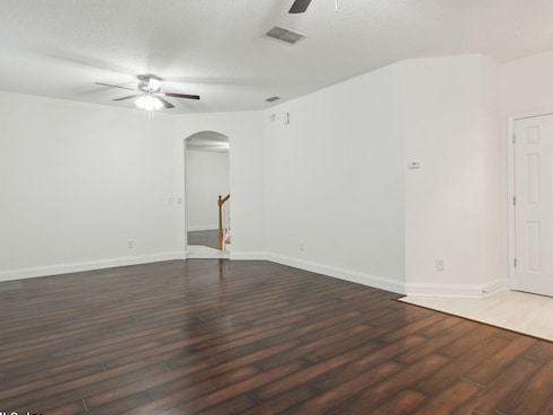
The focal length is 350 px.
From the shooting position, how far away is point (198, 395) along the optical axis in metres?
2.22

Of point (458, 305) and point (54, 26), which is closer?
point (54, 26)

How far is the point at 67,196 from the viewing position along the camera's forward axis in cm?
583

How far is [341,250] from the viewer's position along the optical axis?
5.14 m

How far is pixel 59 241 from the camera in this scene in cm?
576

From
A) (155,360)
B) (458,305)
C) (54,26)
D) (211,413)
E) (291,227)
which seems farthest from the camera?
(291,227)

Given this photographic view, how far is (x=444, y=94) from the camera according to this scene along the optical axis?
413cm

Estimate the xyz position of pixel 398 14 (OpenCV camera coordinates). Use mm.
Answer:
(1080, -1712, 3048)

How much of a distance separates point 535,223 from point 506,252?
19.1 inches

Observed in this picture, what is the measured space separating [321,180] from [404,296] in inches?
82.7

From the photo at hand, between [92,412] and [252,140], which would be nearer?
[92,412]

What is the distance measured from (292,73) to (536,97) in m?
2.99

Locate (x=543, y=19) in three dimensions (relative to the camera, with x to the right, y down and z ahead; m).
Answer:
(2.49, -1.75, 3.19)

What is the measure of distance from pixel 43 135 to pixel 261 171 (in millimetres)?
3627

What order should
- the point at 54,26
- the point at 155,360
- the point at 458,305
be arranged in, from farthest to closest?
the point at 458,305, the point at 54,26, the point at 155,360

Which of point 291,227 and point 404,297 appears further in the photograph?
point 291,227

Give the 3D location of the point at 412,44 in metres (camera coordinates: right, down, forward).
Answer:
(1.47, -1.75, 3.71)

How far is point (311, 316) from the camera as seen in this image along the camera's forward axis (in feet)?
11.8

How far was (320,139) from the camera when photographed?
5.46 m

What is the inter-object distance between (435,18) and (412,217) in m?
2.18

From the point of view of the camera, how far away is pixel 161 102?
4.96 m

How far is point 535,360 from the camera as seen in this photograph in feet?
8.57

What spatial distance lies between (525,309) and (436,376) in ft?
6.63
